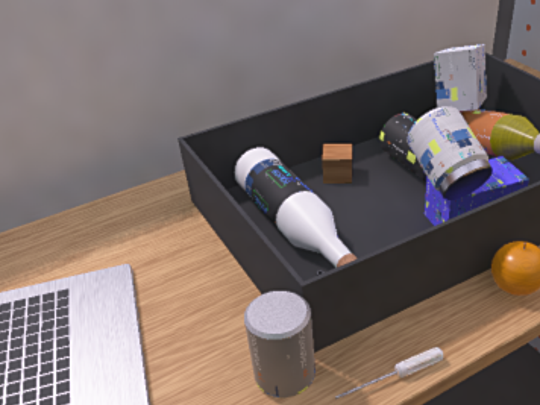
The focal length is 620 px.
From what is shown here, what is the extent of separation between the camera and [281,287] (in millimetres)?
767

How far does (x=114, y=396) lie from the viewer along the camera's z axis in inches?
28.74

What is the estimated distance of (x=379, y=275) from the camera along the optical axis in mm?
749

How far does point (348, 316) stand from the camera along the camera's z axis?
2.496 ft

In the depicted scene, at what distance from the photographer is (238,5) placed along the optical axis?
1133 millimetres

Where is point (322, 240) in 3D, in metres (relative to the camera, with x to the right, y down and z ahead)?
(0.074, 0.053, 0.863)

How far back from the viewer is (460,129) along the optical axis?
83.7 centimetres

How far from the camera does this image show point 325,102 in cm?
108.3

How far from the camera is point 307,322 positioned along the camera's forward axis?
2.187 ft

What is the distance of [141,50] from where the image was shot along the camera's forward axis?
109.1cm

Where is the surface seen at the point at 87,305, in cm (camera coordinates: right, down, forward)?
(-24.7, 14.2, 86.3)
